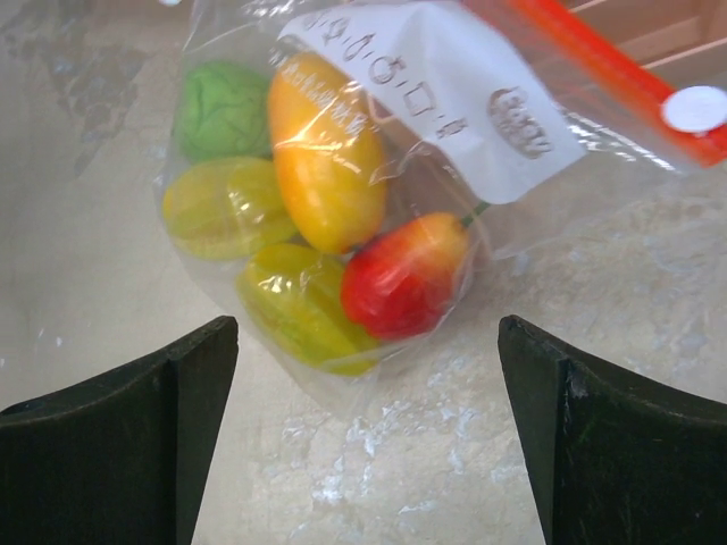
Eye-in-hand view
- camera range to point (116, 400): 81 mm
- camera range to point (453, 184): 188 mm
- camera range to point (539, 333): 126 mm
